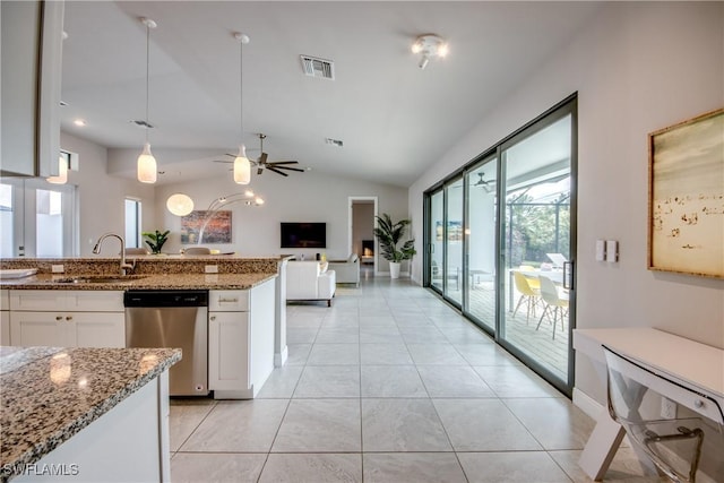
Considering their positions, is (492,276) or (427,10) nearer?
(427,10)

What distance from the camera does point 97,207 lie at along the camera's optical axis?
6.94 m

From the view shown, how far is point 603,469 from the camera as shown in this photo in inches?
62.0

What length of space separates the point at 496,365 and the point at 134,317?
3.04 metres

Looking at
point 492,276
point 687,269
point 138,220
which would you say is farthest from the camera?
point 138,220

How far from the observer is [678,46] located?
154cm

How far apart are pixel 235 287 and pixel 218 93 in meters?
3.10

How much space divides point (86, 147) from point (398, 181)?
23.6ft

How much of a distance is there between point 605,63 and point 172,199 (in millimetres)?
5300

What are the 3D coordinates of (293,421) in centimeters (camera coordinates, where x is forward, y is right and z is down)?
(210, -46, 120)

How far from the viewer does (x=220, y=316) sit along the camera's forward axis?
2273 millimetres

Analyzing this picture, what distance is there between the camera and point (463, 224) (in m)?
4.69

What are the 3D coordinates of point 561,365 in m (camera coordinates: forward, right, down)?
(2.65, 1.69, 1.05)

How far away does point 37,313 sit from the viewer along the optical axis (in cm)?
222

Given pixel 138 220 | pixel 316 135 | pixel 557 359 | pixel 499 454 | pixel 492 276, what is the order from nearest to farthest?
pixel 499 454 → pixel 557 359 → pixel 492 276 → pixel 316 135 → pixel 138 220

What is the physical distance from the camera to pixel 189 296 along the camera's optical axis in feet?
7.33

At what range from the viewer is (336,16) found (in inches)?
89.4

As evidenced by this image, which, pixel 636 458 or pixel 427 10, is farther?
pixel 427 10

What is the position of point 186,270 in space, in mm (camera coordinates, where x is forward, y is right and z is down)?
(2846, -1596, 267)

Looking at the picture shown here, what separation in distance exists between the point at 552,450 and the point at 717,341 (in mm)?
991

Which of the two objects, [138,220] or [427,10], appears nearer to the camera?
[427,10]

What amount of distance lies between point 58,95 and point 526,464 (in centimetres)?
236

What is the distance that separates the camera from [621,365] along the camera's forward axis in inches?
51.6
